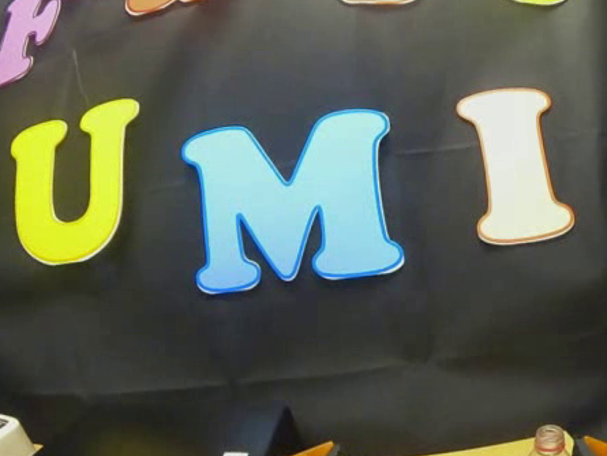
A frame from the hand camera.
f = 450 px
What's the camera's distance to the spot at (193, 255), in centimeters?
Estimated at 70.0 centimeters.
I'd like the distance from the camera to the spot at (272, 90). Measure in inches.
I'd estimate 27.4 inches.
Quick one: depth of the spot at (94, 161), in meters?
Its depth is about 0.722 meters.
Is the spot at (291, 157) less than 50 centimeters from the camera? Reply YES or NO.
NO
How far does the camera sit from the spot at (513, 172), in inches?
Somewhere near 24.6 inches.
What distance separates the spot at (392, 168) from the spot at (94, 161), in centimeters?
Straight line: 52.9 centimeters.
